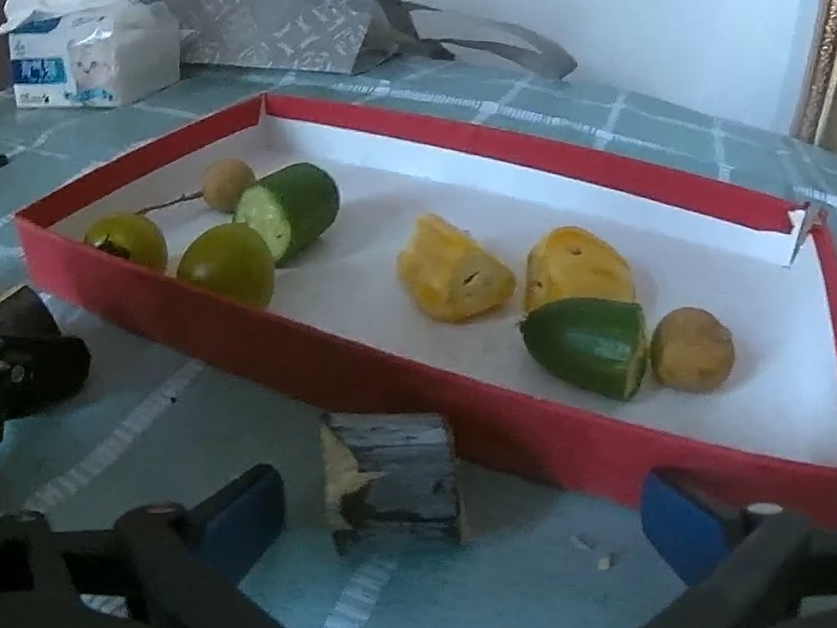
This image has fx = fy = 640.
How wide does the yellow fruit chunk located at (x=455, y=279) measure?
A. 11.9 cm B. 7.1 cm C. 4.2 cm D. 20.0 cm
C

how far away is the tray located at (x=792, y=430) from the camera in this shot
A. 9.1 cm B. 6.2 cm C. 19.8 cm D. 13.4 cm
C

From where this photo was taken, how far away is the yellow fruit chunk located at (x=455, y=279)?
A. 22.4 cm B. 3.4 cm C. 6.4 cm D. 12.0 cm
A

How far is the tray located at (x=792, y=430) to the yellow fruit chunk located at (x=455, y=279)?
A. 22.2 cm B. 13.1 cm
B

